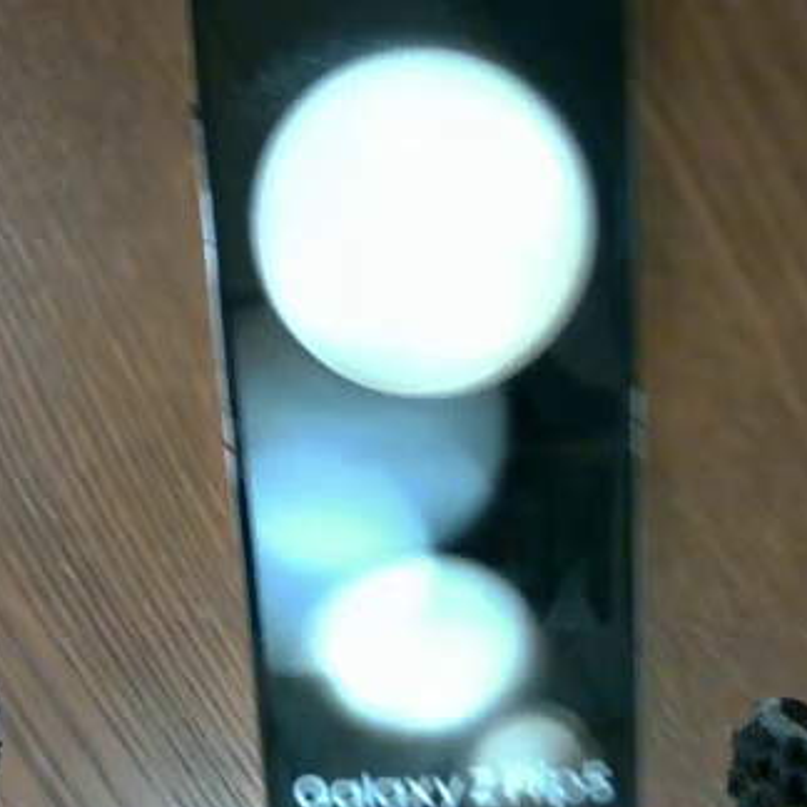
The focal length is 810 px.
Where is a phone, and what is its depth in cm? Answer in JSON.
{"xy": [417, 135], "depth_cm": 13.9}
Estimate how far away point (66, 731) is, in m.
0.165
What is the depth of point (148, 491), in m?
0.158
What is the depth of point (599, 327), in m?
0.143
